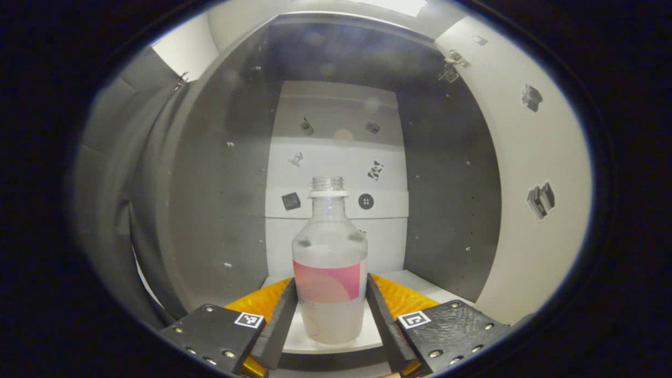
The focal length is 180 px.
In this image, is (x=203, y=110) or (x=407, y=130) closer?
(x=203, y=110)

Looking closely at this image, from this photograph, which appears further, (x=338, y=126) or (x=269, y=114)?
(x=338, y=126)

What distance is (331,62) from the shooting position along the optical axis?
0.356 meters

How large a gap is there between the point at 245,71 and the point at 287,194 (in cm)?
31.5

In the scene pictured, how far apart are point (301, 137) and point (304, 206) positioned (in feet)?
0.677

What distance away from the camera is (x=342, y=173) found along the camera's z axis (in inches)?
17.14

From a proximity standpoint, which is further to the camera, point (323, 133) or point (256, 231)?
point (323, 133)

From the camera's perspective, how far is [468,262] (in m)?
0.212

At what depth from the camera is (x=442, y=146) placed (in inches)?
12.34

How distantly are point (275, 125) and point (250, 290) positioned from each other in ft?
1.481

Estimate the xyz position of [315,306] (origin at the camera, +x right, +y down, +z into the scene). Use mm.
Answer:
(-15, 100, 102)

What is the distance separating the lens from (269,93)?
1.052 feet

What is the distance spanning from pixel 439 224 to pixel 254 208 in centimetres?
37.7

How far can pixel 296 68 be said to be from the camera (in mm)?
383

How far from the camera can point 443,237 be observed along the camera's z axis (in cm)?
29.6

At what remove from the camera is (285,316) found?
81 mm

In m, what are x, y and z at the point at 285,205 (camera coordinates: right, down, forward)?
(-0.122, 0.044, 0.401)

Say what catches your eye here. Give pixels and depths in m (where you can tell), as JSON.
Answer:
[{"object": "white cabinet floor", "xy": [420, 280], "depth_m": 0.327}, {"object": "clear plastic bottle", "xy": [329, 264]}, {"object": "open cabinet door", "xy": [534, 155]}]
